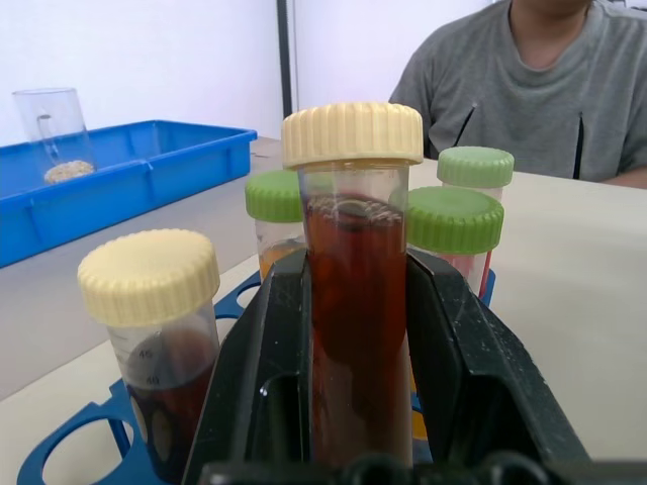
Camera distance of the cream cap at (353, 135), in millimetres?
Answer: 75
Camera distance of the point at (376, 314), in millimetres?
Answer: 86
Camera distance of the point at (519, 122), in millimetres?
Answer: 726
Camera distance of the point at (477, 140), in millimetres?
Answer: 778
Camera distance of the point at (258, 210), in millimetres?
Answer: 152
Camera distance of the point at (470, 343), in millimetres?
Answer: 62
